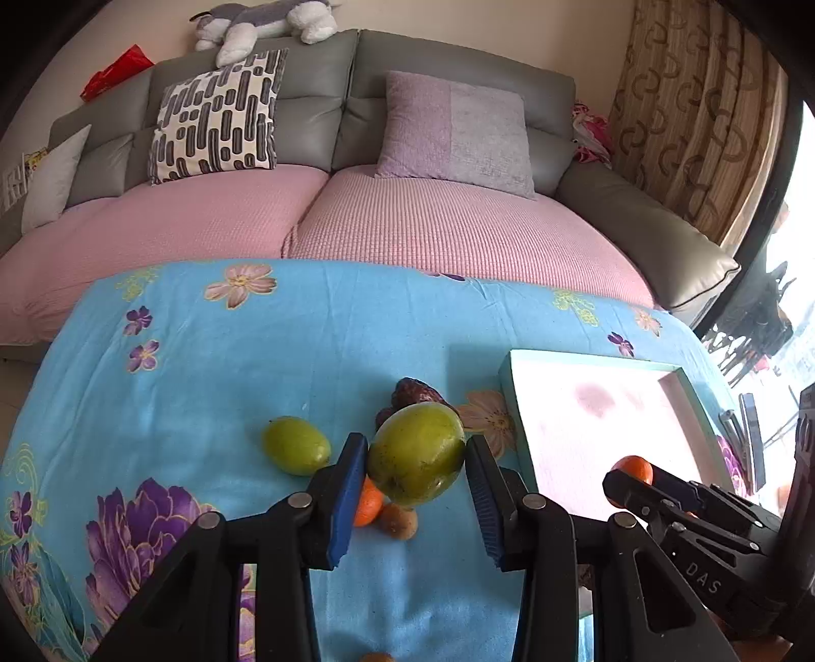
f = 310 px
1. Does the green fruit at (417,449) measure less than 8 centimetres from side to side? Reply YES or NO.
YES.
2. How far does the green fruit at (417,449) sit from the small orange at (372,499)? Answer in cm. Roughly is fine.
9
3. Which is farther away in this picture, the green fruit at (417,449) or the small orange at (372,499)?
small orange
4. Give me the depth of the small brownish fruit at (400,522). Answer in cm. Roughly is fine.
18
